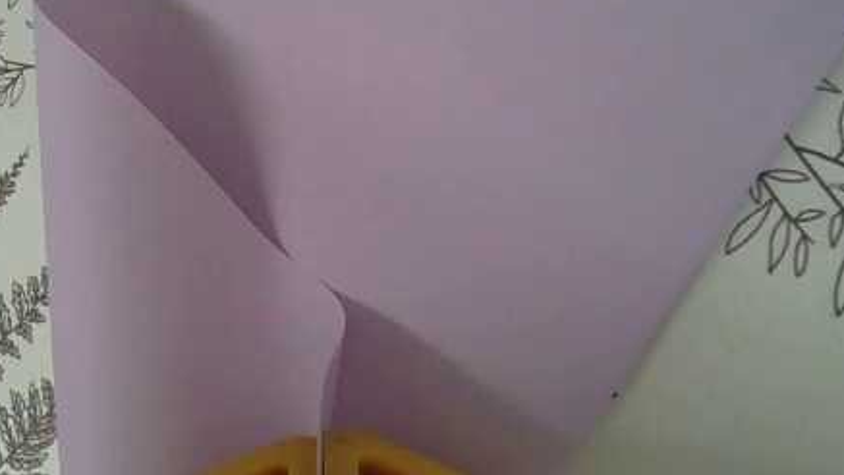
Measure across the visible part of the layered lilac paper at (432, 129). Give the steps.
Actual size ~ 10.2 cm
Edge pixels: (41, 129), (785, 129)
Size in the image = 785 - 41 = 744 px
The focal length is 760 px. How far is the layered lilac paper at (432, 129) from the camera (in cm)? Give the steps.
Depth = focal length * actual size / size in the image = 760 * 10.2 / 744 = 10.4 cm
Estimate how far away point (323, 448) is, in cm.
8.5
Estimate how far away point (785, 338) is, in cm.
8.2
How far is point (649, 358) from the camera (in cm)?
8.6
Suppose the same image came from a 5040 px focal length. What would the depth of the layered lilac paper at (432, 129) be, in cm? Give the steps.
Depth = focal length * actual size / size in the image = 5040 * 10.2 / 744 = 69.1 cm
